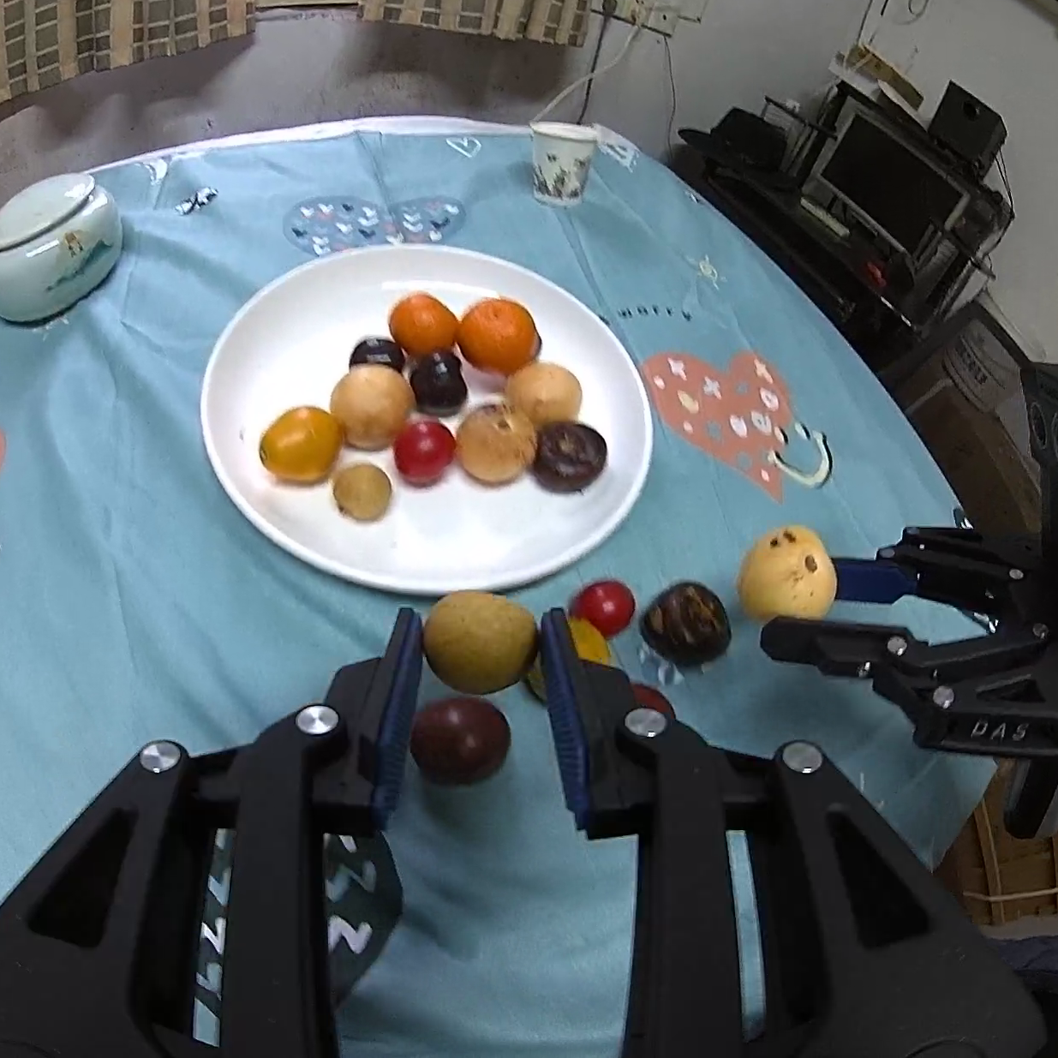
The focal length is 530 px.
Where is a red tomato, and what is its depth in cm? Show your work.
Pixel: (424, 449)
Edges: (403, 479), (442, 423)
Apparent span = √((442 − 403)² + (479 − 423)²) = 68 px
Actual span ≈ 3.4 cm
Depth = focal length × actual span ÷ apparent span = 530 × 3.4 ÷ 68 = 26.5 cm
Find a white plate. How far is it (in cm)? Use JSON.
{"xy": [457, 534], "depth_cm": 26.4}
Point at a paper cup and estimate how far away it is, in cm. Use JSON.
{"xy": [562, 146], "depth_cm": 43.5}
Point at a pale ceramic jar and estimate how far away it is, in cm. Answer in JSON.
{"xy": [52, 255], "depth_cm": 26.1}
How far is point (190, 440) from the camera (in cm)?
26.1
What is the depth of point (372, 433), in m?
0.262
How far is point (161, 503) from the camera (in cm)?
24.1
